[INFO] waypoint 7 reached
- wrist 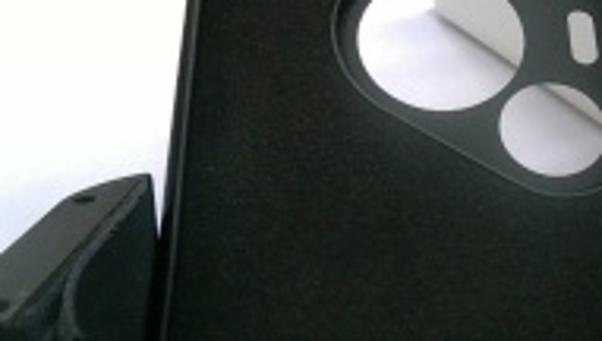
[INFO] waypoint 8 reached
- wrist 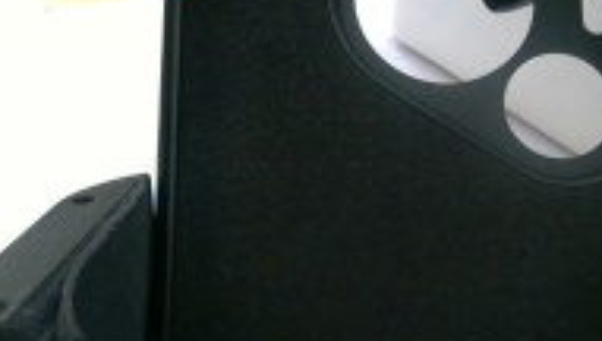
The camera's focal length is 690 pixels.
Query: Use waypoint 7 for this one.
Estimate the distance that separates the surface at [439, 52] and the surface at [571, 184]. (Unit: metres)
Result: 0.26 m
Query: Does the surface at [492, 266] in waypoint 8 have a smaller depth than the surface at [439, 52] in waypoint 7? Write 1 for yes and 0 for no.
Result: 1
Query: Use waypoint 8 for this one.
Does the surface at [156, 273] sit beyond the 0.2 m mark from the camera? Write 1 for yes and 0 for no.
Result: 0
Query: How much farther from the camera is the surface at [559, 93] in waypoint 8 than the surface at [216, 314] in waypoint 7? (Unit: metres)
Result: 0.20 m
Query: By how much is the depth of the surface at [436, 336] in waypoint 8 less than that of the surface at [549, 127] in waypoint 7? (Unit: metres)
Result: 0.21 m
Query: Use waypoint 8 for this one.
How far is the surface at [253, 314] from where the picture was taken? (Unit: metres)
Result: 0.09 m
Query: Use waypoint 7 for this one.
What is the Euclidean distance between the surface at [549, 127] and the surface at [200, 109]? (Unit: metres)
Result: 0.23 m
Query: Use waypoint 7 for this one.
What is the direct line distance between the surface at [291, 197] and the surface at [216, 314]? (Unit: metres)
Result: 0.02 m
